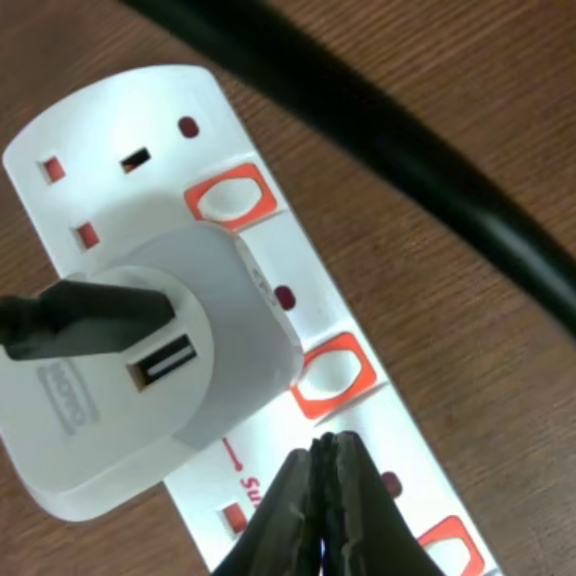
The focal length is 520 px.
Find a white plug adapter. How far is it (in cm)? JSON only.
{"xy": [104, 416], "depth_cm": 10.4}
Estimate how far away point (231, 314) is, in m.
0.105
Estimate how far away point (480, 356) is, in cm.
15.5
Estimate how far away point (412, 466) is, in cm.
13.3
